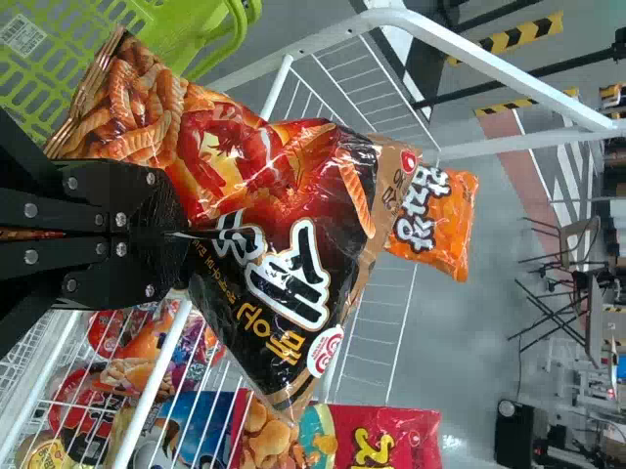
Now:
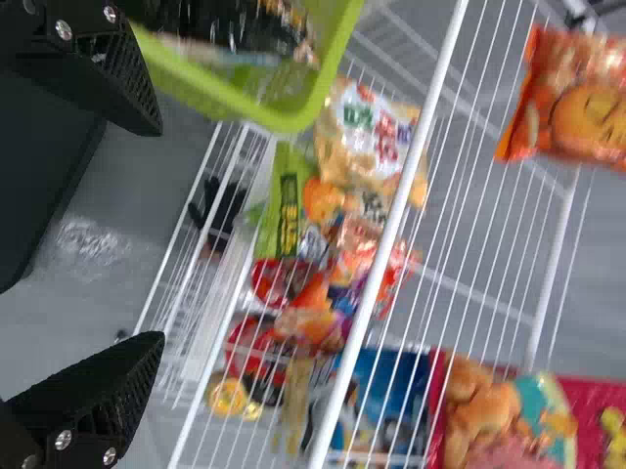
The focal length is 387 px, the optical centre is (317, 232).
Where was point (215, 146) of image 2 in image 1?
hidden
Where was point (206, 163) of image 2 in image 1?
hidden
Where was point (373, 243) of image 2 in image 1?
hidden
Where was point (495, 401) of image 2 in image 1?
[279, 429]
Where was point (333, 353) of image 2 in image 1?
[163, 399]
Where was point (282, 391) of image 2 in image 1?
[106, 443]
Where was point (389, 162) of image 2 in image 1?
hidden
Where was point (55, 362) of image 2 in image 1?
out of view
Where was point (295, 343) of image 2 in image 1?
[124, 393]
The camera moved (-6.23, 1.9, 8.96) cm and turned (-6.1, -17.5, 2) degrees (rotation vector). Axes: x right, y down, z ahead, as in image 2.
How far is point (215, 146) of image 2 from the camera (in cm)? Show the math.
Match in image 1: hidden, so can't triangulate
Depth by eye ≈ 117.9 cm
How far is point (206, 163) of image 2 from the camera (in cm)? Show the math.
Match in image 1: hidden, so can't triangulate
Depth by eye ≈ 117.8 cm
